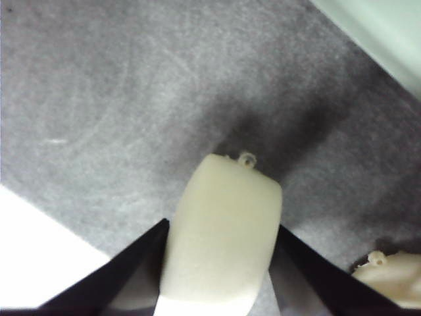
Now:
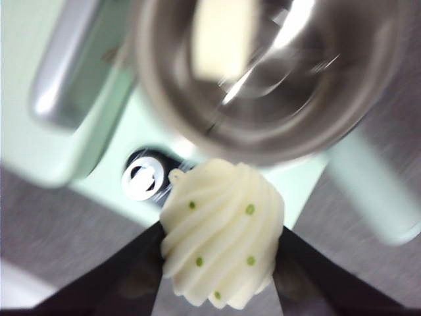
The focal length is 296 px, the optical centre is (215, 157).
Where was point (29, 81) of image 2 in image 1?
out of view
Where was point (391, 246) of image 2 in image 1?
out of view
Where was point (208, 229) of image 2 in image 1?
moved
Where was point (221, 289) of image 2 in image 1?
moved
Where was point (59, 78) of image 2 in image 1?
out of view
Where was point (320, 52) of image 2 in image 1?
out of view
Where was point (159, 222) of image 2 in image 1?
on the gripper
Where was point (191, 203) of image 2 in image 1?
moved
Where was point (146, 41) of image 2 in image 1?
out of view
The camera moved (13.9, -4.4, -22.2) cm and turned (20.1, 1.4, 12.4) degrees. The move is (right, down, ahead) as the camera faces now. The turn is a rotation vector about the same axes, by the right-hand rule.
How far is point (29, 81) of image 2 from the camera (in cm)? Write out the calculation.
Same point in image 1: out of view, so can't triangulate
Estimated depth ≈ 23.5 cm
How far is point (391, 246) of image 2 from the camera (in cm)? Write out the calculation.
Same point in image 1: out of view, so can't triangulate
Estimated depth ≈ 30.9 cm
